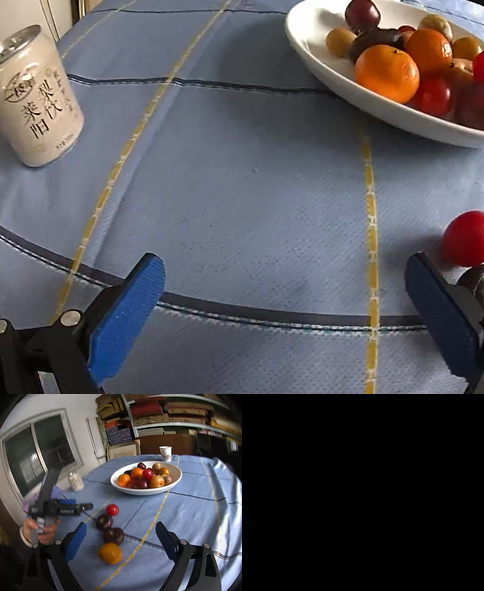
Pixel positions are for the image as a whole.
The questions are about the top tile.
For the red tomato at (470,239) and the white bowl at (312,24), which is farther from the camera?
The white bowl.

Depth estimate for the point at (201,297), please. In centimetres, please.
14 centimetres.

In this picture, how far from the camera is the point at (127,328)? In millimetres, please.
84 millimetres.

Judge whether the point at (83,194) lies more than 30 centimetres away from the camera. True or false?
False.

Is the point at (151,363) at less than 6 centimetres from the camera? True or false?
False.

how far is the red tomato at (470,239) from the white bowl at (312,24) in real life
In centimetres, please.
24 centimetres.

